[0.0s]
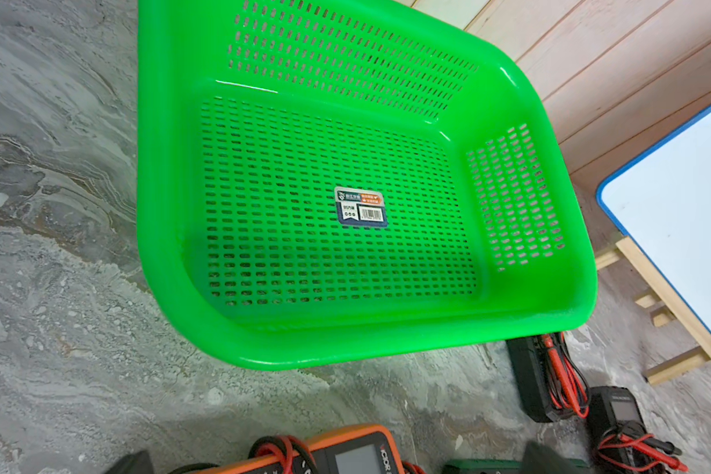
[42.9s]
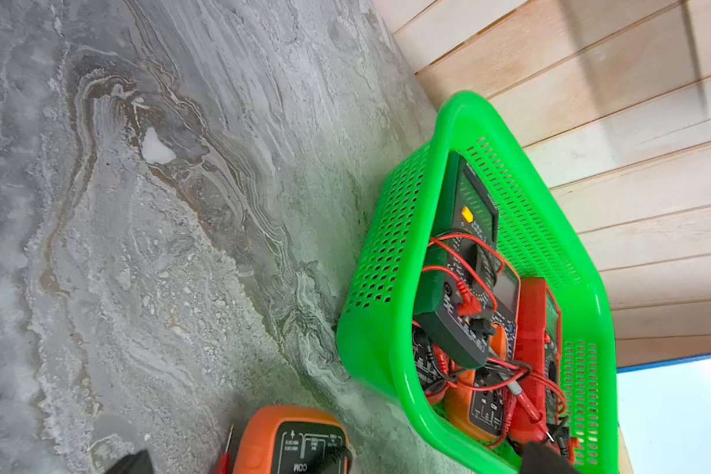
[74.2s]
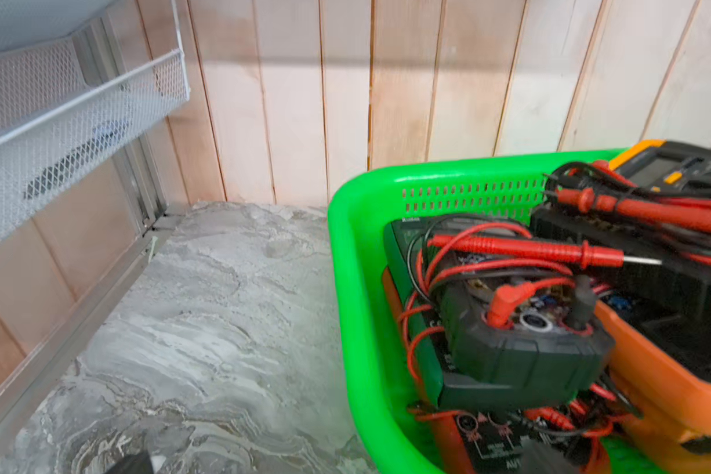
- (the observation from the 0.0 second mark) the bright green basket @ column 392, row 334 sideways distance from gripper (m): right 0.03
